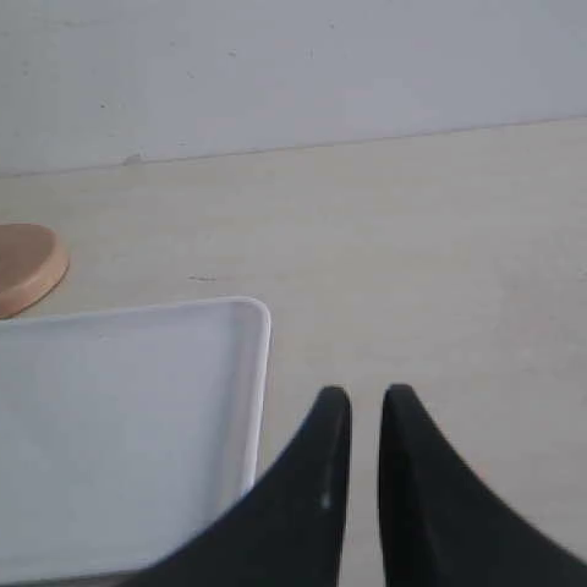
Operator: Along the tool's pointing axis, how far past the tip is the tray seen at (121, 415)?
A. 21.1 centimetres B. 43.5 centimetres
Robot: A.
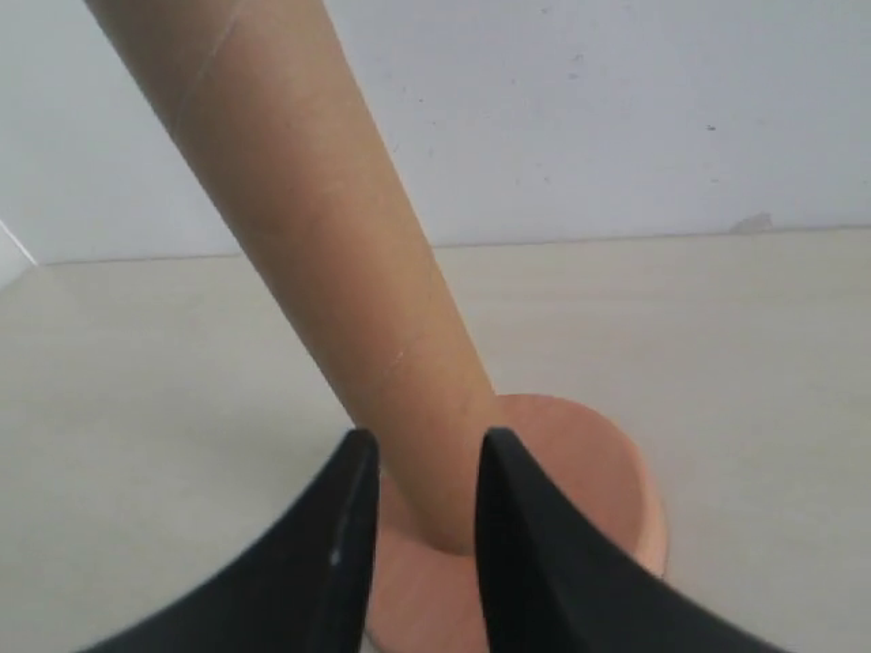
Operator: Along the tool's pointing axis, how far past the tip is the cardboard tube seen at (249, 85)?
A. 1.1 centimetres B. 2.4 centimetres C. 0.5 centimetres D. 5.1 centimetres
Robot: D.
